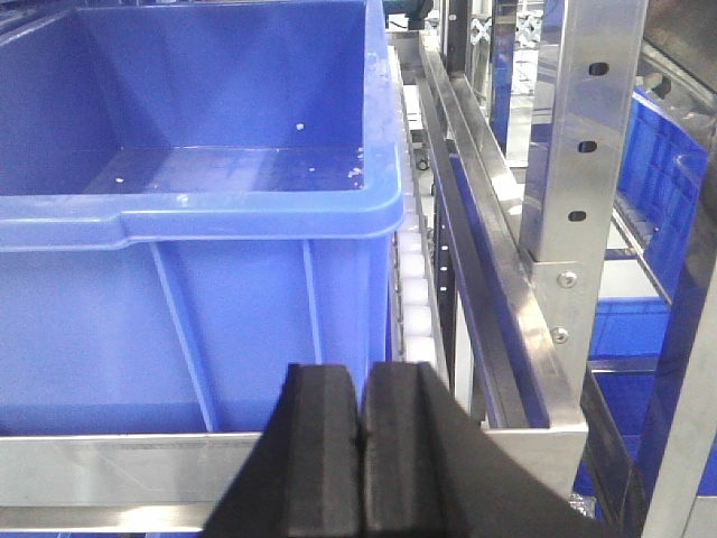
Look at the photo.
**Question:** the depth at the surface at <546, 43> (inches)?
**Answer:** 14.2in

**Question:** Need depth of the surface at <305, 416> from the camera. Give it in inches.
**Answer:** 3.7in

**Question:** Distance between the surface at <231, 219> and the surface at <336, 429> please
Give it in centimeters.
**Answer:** 15.6cm

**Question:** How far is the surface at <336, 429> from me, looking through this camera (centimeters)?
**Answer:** 9.0cm

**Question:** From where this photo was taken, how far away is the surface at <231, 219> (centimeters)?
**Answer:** 23.1cm

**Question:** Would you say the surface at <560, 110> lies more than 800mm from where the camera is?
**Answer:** No

